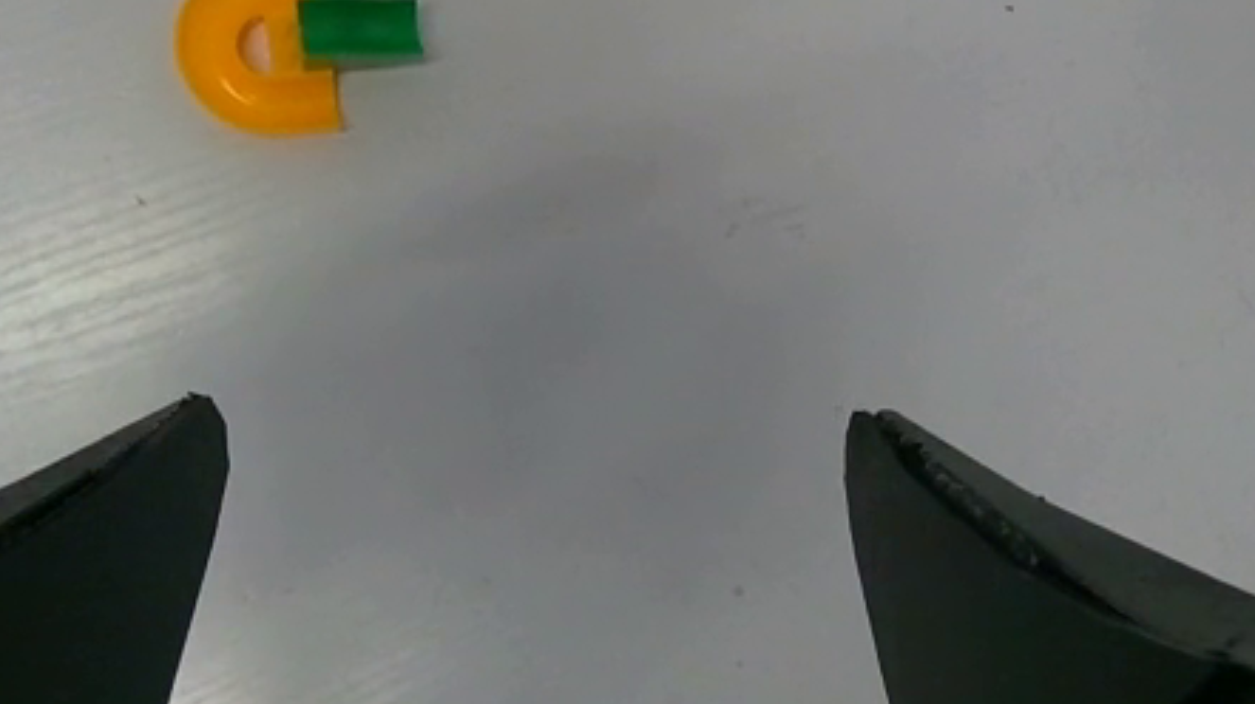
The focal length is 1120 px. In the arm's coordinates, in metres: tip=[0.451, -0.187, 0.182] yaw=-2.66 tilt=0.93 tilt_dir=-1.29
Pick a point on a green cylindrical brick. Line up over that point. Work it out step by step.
Green cylindrical brick: at (364, 32)
Spot straight below the gripper: (409, 371)
Gap right in the picture ≈ -0.015 m
Gap up in the picture ≈ 0.089 m
Picture right, in the arm's axes = (cos(yaw), sin(yaw)) = (cos(-2.66), sin(-2.66)) = (-0.886, -0.463)
Picture up, in the arm's axes = (-sin(yaw), cos(yaw)) = (0.463, -0.886)
Move = gap right · picture right + gap up · picture up = -0.015 · (-0.886, -0.463) + 0.089 · (0.463, -0.886) = (0.054, -0.072) m
New position = tip + move = (0.451, -0.187) + (0.054, -0.072) = (0.505, -0.259) m
Distance to move = √(0.054² + (-0.072)²) = 0.090 m
Lined up before the move (within 0.02 m)? 0.090 ≥ 0.02, so no
